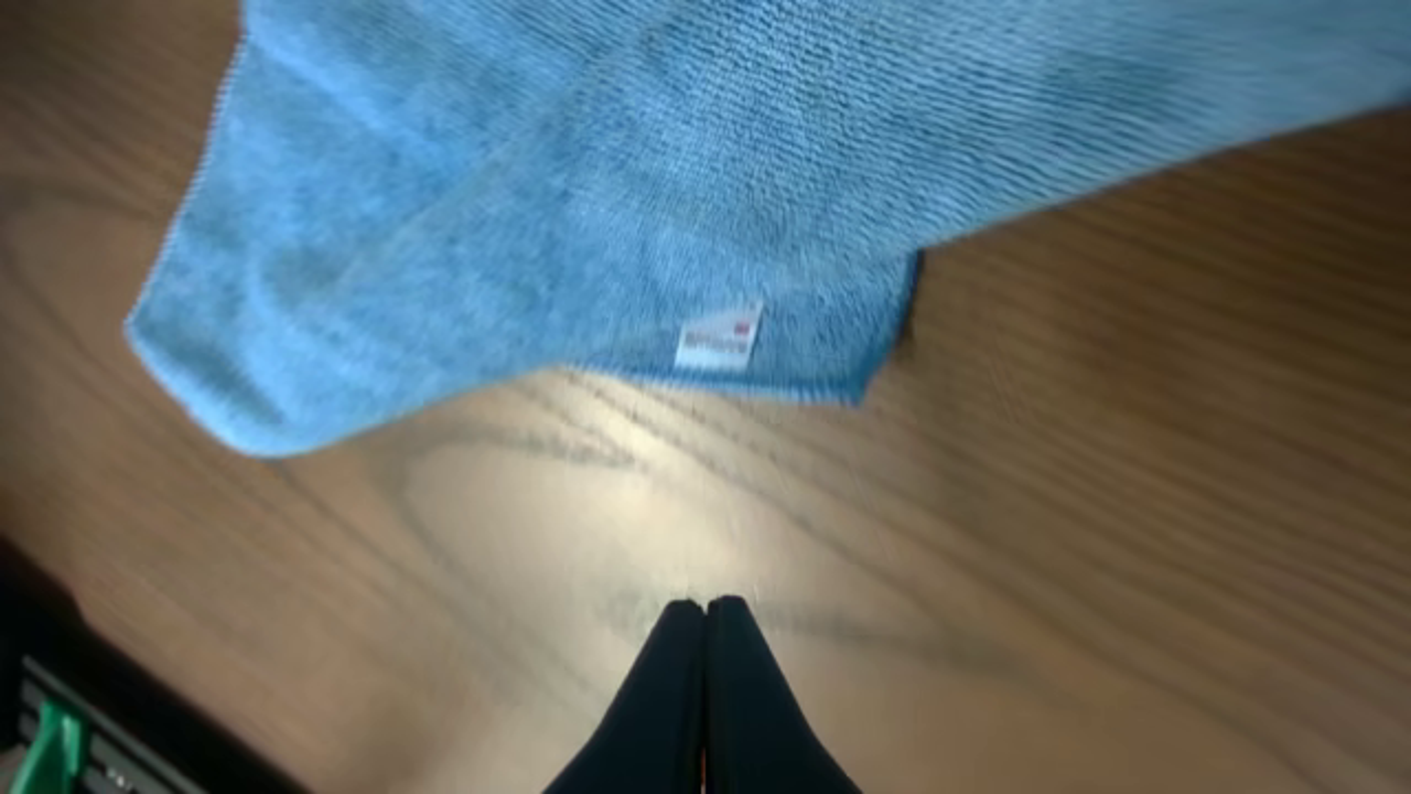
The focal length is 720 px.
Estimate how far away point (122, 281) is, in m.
0.265
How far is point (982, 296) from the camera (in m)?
0.164
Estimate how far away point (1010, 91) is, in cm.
14.1
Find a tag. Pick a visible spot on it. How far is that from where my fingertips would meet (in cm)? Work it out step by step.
Where the fingertips would meet: pixel (697, 656), depth: about 9.5 cm
Tag: pixel (717, 338), depth: about 18.1 cm
Ahead = object depth - fingertip depth = 18.1 - 9.5 = 8.6 cm
Right of the fingertips: about 0.5 cm
Down from the fingertips: about -4.9 cm
Distance = sqrt(ahead^2 + right^2 + down^2) = sqrt(8.6^2 + 0.5^2 + (-4.9)^2) = 9.9 cm
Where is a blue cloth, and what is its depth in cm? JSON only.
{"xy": [516, 179], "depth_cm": 16.6}
